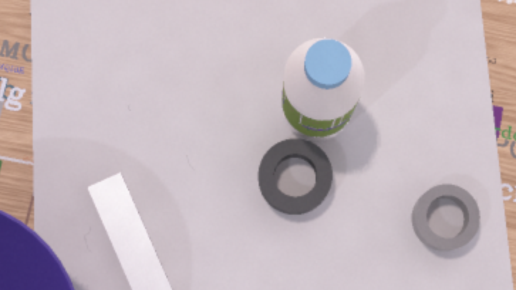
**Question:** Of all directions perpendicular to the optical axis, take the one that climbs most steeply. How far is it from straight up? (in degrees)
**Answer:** 80

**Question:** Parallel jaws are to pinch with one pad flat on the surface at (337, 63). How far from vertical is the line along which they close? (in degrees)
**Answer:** 0

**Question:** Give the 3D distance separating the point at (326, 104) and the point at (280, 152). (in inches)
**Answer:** 3.5

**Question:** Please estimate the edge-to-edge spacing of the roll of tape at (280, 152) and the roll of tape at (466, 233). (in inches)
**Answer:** 2.6

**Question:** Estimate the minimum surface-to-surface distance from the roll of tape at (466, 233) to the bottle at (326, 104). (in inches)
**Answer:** 3.1

